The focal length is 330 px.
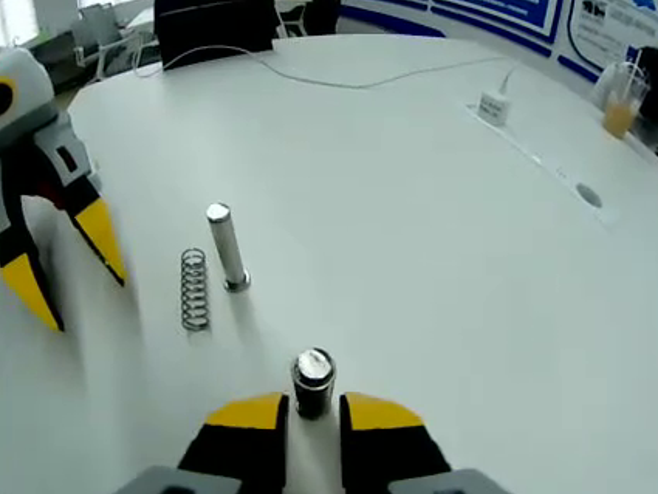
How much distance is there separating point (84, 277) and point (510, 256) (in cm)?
31.2

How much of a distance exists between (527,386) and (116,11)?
16.273 feet

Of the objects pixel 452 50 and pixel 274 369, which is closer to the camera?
pixel 274 369

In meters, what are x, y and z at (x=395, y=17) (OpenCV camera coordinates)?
(0.688, -2.269, 2.608)

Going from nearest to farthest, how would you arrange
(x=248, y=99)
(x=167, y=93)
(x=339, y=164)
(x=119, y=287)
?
(x=119, y=287)
(x=339, y=164)
(x=248, y=99)
(x=167, y=93)

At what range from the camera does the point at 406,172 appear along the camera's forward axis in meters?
0.28

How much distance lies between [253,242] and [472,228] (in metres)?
0.17

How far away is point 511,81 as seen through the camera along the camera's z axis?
0.57 m

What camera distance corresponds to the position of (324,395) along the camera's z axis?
0.11 metres

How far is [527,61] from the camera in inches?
65.14

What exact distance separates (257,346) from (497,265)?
170 millimetres

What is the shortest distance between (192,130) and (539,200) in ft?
1.23

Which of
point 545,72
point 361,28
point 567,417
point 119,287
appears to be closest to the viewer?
point 567,417

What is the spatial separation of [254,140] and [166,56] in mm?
393

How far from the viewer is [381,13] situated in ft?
9.00

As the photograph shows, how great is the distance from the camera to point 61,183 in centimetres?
14.2

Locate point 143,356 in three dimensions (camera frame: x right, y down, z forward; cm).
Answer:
(-10.2, 6.2, 15.2)

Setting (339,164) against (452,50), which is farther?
(452,50)

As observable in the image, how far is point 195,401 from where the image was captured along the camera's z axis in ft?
0.46

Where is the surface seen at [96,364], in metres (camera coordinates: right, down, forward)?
(-0.133, 0.069, 0.144)

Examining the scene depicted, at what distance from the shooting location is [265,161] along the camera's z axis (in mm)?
282

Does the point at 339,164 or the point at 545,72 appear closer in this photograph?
the point at 339,164

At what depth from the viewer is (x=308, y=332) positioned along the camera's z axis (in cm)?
17.3
